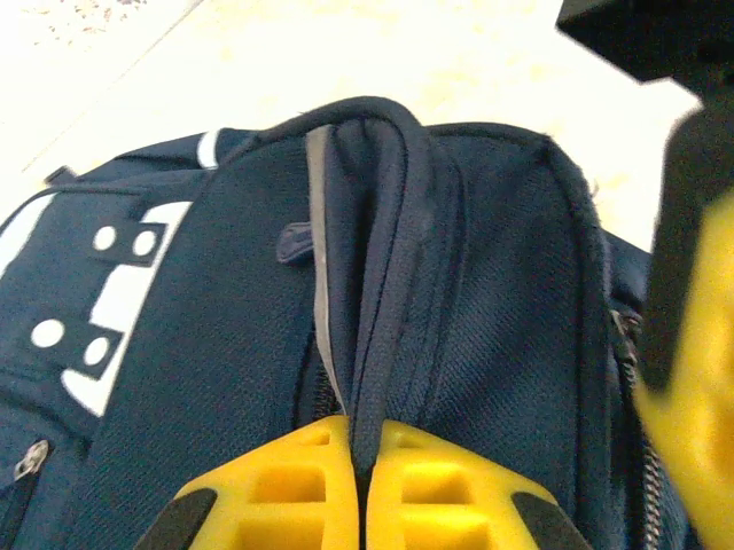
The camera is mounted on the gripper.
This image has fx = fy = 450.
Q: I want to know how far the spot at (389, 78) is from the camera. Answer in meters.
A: around 0.408 m
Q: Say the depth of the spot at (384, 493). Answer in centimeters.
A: around 6.3 cm
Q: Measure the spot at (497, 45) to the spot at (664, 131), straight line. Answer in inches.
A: around 6.5 in
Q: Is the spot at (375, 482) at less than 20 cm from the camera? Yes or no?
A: yes
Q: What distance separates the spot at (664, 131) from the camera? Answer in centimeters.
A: around 30.7 cm
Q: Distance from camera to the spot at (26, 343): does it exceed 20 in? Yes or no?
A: no
